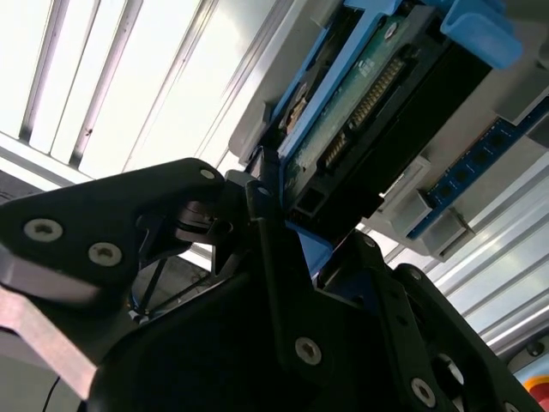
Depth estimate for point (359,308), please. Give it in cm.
9.1 centimeters
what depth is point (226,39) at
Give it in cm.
22.5 centimeters
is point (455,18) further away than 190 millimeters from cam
nope
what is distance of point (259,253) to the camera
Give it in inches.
3.3 inches
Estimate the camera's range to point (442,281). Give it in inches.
13.2 inches
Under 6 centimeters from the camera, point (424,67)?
nope
